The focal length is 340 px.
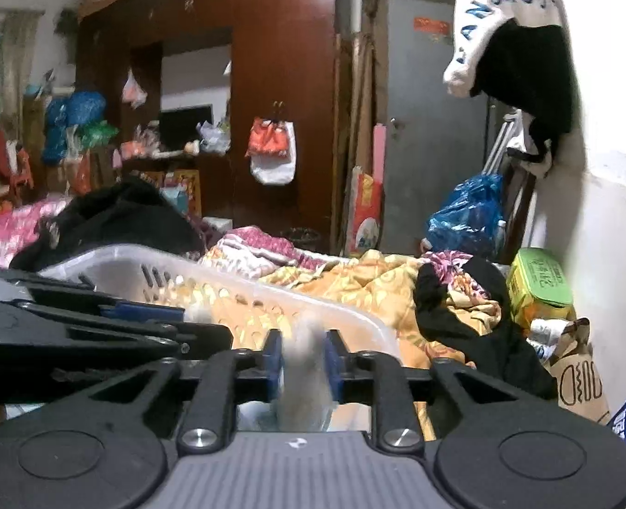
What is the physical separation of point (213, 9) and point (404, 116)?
165.3 centimetres

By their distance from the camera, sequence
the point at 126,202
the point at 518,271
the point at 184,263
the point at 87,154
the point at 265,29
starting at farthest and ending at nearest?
the point at 87,154 > the point at 265,29 > the point at 126,202 > the point at 518,271 > the point at 184,263

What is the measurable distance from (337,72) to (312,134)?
46.3 centimetres

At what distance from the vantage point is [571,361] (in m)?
0.671

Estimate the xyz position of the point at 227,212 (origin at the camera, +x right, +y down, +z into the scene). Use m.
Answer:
(-0.661, -0.325, 2.620)

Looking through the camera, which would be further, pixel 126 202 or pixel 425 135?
pixel 425 135

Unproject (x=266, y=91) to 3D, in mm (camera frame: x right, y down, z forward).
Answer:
(-317, -1136, 2203)

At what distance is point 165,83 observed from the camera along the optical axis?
9.338ft

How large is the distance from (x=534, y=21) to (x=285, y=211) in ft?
6.529

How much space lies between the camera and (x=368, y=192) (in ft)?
8.012

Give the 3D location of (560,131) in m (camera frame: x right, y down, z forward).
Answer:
(0.821, -0.405, 0.872)

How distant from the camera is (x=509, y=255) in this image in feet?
4.264

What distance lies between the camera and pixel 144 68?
2.625m

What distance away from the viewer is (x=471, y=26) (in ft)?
2.561

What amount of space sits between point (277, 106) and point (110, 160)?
162.8cm

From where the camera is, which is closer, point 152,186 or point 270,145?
point 152,186

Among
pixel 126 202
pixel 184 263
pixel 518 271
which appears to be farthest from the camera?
pixel 126 202

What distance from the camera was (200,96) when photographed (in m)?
2.788

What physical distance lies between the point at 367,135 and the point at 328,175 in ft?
1.585

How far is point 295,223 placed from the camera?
8.111ft

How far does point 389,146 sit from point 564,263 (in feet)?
5.643

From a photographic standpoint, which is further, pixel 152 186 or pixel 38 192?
pixel 38 192

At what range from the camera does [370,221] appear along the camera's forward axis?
2.499m
